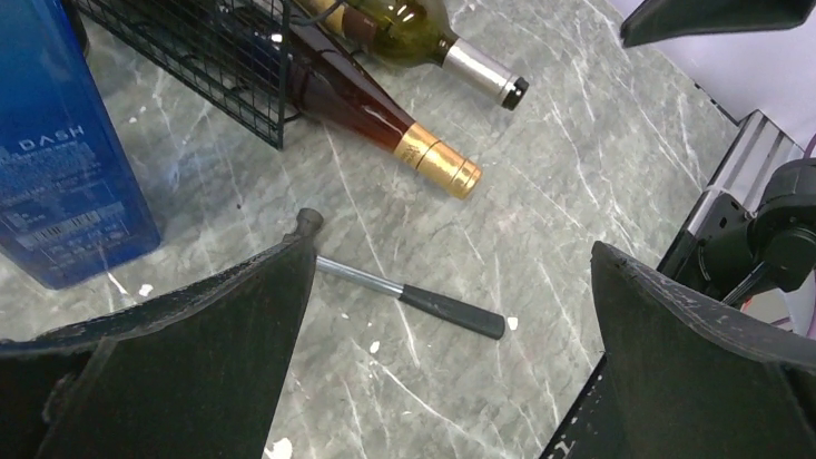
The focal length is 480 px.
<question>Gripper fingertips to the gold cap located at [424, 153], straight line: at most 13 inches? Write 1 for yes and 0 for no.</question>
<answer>1</answer>
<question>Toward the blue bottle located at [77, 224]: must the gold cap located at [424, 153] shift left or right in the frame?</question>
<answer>left</answer>
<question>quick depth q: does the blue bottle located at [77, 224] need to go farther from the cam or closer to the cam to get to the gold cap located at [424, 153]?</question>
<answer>farther</answer>
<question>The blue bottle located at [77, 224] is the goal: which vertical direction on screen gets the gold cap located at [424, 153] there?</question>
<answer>down</answer>
